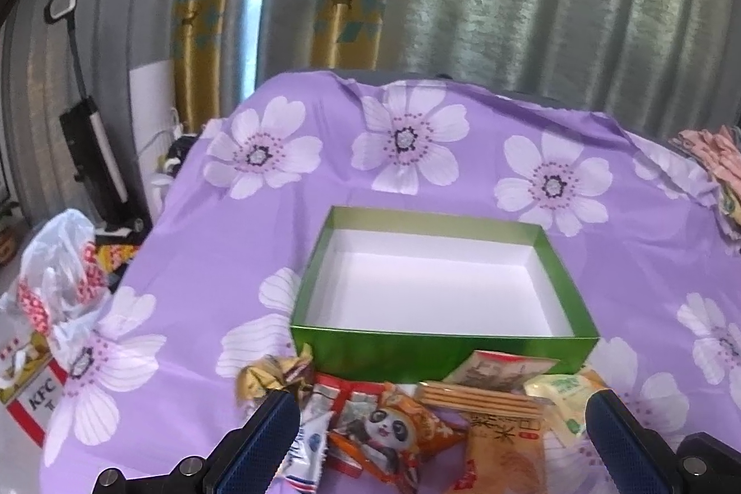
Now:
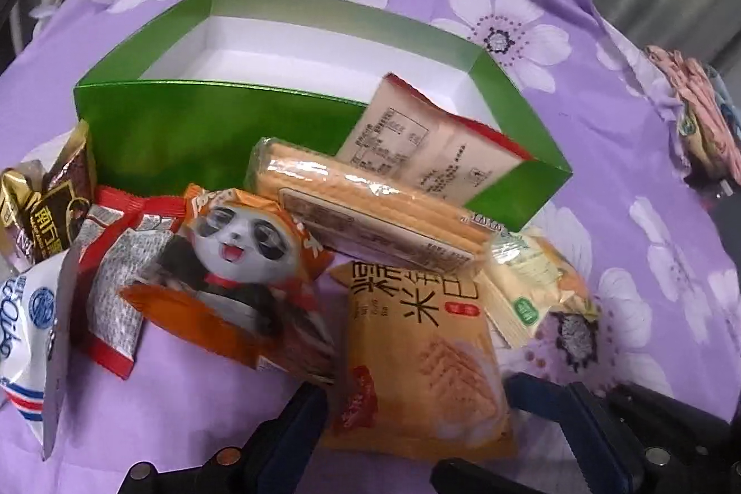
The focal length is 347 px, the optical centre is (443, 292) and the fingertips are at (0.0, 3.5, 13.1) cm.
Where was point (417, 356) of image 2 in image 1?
[500, 457]
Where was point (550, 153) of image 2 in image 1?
[585, 328]
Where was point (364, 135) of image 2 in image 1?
[471, 369]
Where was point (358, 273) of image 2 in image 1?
[474, 417]
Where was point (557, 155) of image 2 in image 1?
[591, 327]
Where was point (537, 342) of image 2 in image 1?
[587, 441]
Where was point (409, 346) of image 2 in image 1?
[496, 452]
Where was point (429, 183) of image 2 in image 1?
[508, 381]
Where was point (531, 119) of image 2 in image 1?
[575, 298]
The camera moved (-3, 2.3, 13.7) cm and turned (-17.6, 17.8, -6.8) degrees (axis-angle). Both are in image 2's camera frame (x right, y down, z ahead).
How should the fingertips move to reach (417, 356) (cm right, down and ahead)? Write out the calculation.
In image 1: (500, 457)
Lens distortion: too large to triangulate
Estimated depth ≈ 12.4 cm
Right of the camera = (x - centre x) * depth / focal length = (417 - 443) * 12.4 / 347 = -0.9 cm
Down from the camera = (y - centre y) * depth / focal length = (356 - 292) * 12.4 / 347 = 2.3 cm
Offset = (right, down, depth) - fingertips = (-0.9, 2.3, 12.4) - (0.0, 3.5, 13.1) = (-0.9, -1.2, -0.7) cm
Would closing now pinch that exact spot? maybe
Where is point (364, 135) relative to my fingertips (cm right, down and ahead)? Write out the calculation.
In image 1: (471, 369)
Lens distortion: too large to triangulate
Estimated depth ≈ 11.9 cm
Right of the camera ≈ -3.0 cm
Down from the camera ≈ -5.9 cm
Offset = (right, down, depth) - fingertips = (-3.0, -5.9, 11.9) - (0.0, 3.5, 13.1) = (-3.0, -9.4, -1.2) cm
Would closing now pinch that exact spot? no
